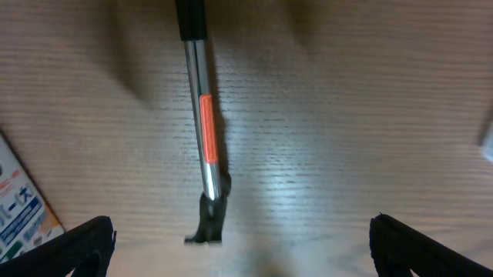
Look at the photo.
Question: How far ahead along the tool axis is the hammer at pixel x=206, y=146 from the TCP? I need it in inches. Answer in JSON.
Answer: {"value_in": 1.5}

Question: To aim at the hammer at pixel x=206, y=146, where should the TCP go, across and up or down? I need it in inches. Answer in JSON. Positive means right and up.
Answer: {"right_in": -0.8, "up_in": 0.6}

